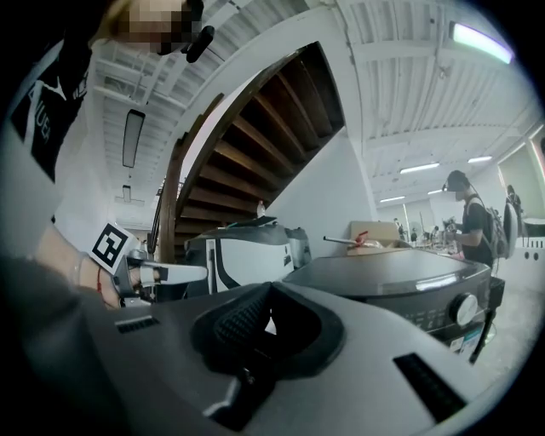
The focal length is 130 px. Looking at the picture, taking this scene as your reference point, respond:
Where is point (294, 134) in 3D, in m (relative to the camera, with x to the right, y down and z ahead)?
(0.260, -1.076, 1.444)

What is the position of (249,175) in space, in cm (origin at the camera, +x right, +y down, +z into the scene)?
(-29.0, -52.8, 151.3)

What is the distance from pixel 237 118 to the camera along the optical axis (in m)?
0.92

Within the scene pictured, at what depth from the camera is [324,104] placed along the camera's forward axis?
1241mm

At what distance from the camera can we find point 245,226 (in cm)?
70.9

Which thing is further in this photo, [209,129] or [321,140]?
[321,140]

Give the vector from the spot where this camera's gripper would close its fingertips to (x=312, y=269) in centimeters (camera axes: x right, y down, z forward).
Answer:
(16.6, 15.7, 39.4)

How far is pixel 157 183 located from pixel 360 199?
3.95m

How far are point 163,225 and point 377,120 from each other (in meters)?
3.36

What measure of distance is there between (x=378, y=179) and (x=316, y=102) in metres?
3.56

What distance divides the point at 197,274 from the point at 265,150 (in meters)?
1.40

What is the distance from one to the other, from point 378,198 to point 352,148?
3.71 metres

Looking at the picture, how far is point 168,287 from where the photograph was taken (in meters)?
0.16

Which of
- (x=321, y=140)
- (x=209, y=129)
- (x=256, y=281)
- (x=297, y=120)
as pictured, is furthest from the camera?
(x=321, y=140)

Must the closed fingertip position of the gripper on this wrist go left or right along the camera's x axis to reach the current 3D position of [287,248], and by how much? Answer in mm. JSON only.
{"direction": "right", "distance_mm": 97}

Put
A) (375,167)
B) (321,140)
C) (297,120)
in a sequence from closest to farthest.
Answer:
(297,120), (321,140), (375,167)

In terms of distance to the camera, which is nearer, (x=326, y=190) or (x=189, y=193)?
(x=189, y=193)

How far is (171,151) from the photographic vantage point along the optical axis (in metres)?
1.56

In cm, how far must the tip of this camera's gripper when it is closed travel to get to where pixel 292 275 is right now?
37.0

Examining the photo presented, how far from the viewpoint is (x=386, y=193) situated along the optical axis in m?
3.80

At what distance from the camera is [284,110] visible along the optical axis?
3.603ft

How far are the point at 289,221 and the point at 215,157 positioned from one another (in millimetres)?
1295

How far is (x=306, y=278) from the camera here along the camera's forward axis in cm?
38.0

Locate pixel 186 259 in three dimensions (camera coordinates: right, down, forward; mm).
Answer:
(-564, 261, 715)

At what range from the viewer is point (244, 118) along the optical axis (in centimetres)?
102.4

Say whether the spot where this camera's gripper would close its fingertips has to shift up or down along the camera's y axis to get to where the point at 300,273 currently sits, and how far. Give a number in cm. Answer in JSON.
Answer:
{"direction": "down", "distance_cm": 15.1}

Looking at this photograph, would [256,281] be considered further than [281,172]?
No
